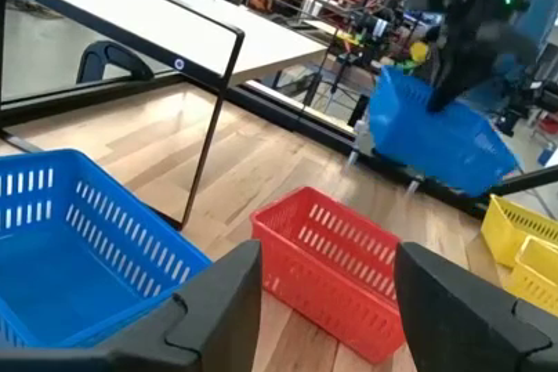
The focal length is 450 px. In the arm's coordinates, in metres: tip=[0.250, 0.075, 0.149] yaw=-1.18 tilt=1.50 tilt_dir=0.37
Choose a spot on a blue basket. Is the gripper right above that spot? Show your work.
Blue basket: at (54, 259)
Spot straight below the gripper: below the image
Offset right in the image ≈ -0.125 m
Offset up in the image ≈ 0.165 m
Image right, in the arm's axes = (cos(yaw), sin(yaw)) = (cos(-1.18), sin(-1.18)) = (0.381, -0.925)
Image up, in the arm's axes = (-sin(yaw), cos(yaw)) = (0.925, 0.381)
Move = offset right × image right + offset up × image up = -0.125 × (0.381, -0.925) + 0.165 × (0.925, 0.381) = (0.105, 0.178) m
New position = tip + move = (0.250, 0.075) + (0.105, 0.178) = (0.355, 0.253) m
Length of the move = √(0.105² + 0.178²) = 0.207 m
Lined up (within 0.02 m)? 0.207 ≥ 0.02, so no
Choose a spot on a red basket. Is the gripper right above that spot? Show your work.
Red basket: at (328, 250)
Spot straight below the gripper: below the image
Offset right in the image ≈ 0.082 m
Offset up in the image ≈ 0.279 m
Image right, in the arm's axes = (cos(yaw), sin(yaw)) = (cos(-1.18), sin(-1.18)) = (0.381, -0.925)
Image up, in the arm's axes = (-sin(yaw), cos(yaw)) = (0.925, 0.381)
Move = offset right × image right + offset up × image up = 0.082 × (0.381, -0.925) + 0.279 × (0.925, 0.381) = (0.289, 0.030) m
New position = tip + move = (0.250, 0.075) + (0.289, 0.030) = (0.539, 0.105) m
Length of the move = √(0.289² + 0.030²) = 0.291 m
Lined up (within 0.02 m)? 0.291 ≥ 0.02, so no
